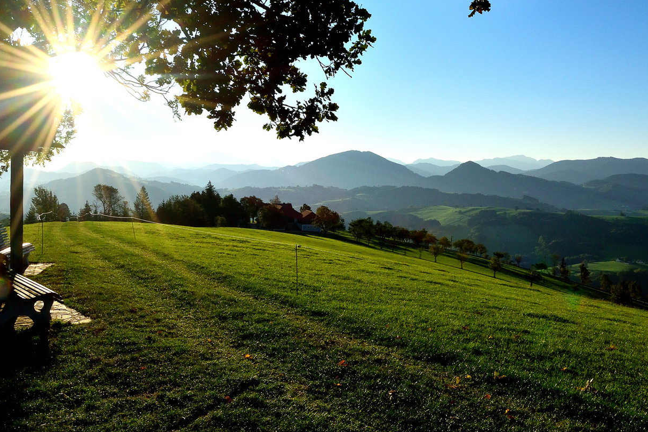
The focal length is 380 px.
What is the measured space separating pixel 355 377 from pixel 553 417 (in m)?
3.09

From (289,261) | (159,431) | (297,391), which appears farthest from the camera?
(289,261)

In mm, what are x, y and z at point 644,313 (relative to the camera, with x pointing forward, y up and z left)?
(20808, -5166, -17068)

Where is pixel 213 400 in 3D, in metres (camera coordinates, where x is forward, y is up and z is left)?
(5.88, -2.78, 1.67)

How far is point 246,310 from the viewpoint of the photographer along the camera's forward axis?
10.2 metres

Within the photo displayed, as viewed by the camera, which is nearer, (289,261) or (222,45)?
(222,45)

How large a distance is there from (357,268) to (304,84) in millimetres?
11935

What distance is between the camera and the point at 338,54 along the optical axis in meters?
8.20

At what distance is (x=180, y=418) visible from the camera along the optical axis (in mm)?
5408

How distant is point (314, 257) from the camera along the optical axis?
2259cm

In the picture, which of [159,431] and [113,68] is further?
[113,68]

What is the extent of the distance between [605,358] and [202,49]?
11201 millimetres

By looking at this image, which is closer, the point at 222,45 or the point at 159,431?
the point at 159,431

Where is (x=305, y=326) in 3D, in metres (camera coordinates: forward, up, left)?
(9.26, -2.62, 0.46)

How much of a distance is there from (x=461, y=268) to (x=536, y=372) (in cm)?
5478

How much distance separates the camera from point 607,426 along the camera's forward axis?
592 centimetres

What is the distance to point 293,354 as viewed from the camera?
7.63 metres

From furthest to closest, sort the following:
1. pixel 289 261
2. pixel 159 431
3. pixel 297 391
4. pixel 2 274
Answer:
pixel 289 261 > pixel 2 274 > pixel 297 391 > pixel 159 431

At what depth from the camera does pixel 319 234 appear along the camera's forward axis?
79317mm

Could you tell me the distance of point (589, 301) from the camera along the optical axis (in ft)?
83.6

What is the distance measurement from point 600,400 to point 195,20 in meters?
10.3

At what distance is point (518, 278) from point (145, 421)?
74.3 metres

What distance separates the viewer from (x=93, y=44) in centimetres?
985
